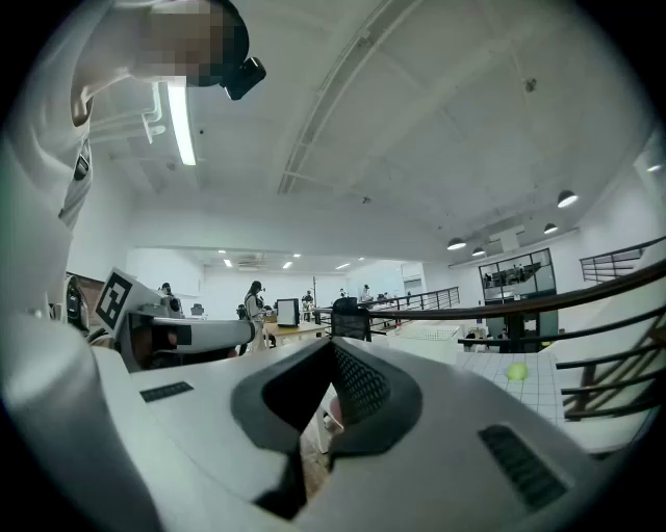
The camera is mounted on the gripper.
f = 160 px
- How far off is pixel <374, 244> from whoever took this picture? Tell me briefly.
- The distance from the camera to pixel <374, 244> is 402.5 centimeters.
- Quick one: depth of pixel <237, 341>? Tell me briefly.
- Pixel <237, 341> has a depth from the camera of 12.7 centimeters.
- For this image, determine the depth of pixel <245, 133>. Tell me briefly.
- The estimated depth of pixel <245, 133> from the camera is 166.7 centimeters.
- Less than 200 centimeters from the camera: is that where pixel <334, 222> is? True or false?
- false
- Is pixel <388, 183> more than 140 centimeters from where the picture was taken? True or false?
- true
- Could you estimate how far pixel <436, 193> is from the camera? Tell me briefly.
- From where the picture was taken, pixel <436, 193> is about 332.2 centimeters away.
